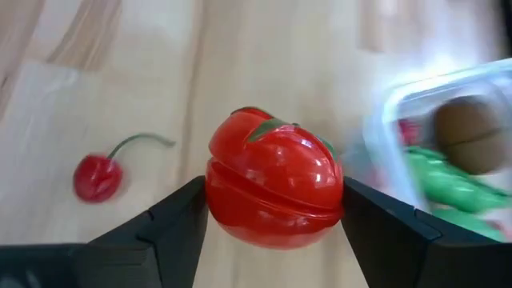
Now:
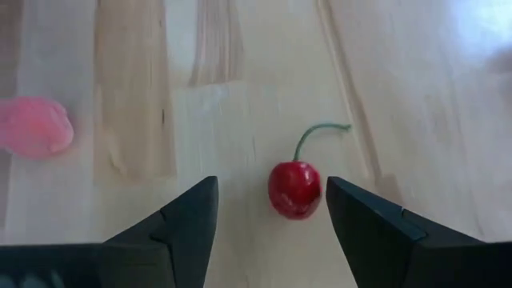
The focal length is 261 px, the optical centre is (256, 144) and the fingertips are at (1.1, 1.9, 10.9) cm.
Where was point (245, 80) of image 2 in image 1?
[100, 74]
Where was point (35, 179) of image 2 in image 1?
out of view
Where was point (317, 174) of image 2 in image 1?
[120, 171]
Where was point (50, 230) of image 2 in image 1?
out of view
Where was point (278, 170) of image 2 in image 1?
[88, 161]
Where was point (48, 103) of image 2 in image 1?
out of view
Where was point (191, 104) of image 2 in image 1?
[41, 78]
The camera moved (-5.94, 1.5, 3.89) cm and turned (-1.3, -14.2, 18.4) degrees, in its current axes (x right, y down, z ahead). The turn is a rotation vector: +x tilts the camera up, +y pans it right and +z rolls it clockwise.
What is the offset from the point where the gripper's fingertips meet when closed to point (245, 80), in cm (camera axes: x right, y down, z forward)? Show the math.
Match in image 1: (100, 74)
Lens distortion: small
With the camera's turn undone = (100, 74) rotated by (1.3, 14.2, -18.4) degrees = (164, 114)
Disparity in x = 164 - 245 = -81 px
Pixels from centre = 164 - 256 = -92 px
Depth = (focal length · move right - pixels from centre · move ahead) / disparity = (261 · (-5.94) - (-92) · 3.89) / (-81) = (-1550.34 - (-357.88)) / (-81) = -1192.46 / (-81) = 14.7 cm
Right of the camera = (x - centre x) · depth / focal length = (245 - 256) · 14.7 / 261 = -0.6 cm
Down from the camera = (y - centre y) · depth / focal length = (80 - 144) · 14.7 / 261 = -3.6 cm
Offset = (right, down, depth) - fingertips = (-0.6, -3.6, 14.7) - (1.1, 1.9, 10.9) = (-1.7, -5.5, 3.8) cm
Between the fingers? no
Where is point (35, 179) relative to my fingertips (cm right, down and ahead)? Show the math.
Match in image 1: out of view, so can't triangulate
Estimated depth ≈ 13.4 cm
Right of the camera ≈ -11.5 cm
Down from the camera ≈ 1.8 cm
Offset = (right, down, depth) - fingertips = (-11.5, 1.8, 13.4) - (1.1, 1.9, 10.9) = (-12.6, -0.1, 2.5) cm
Between the fingers? no
